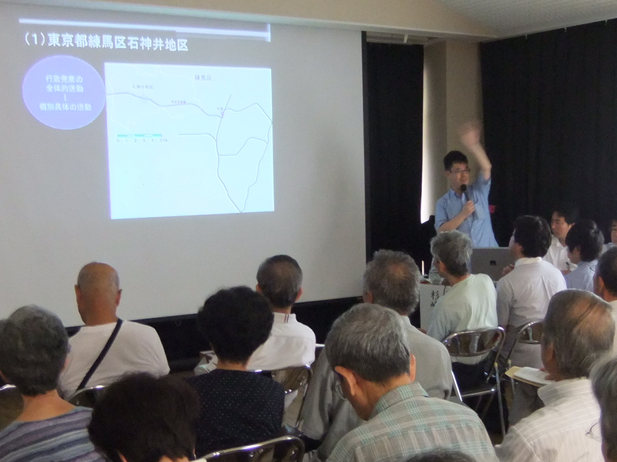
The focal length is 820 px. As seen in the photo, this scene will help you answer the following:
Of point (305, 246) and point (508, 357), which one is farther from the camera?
point (305, 246)

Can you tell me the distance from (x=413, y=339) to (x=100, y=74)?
3.56 meters

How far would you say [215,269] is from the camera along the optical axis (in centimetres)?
620

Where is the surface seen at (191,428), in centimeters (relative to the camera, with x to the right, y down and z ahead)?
(-24, 41, 169)

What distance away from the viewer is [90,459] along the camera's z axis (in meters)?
2.28

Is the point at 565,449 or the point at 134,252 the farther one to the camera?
the point at 134,252

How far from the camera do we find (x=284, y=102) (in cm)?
635

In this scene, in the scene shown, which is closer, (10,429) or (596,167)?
(10,429)

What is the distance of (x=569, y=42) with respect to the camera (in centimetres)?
684

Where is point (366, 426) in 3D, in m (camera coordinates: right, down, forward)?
(0.14, 0.46, 1.89)

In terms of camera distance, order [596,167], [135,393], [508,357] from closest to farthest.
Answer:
[135,393] < [508,357] < [596,167]

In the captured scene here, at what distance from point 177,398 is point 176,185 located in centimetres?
443

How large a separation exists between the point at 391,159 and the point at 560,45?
5.88 feet

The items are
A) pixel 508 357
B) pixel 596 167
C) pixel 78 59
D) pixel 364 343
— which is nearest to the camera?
pixel 364 343

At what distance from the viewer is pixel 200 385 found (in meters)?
2.54

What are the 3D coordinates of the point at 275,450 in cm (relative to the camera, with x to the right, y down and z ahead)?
(-10, 64, 237)

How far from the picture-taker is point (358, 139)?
6.69 meters

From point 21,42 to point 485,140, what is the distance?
4.15 metres

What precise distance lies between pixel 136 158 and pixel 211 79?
2.57 feet

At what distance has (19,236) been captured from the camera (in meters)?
5.59

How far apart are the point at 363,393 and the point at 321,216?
15.1 ft

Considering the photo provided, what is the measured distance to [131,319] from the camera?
5.95 m

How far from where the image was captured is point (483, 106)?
7.76m
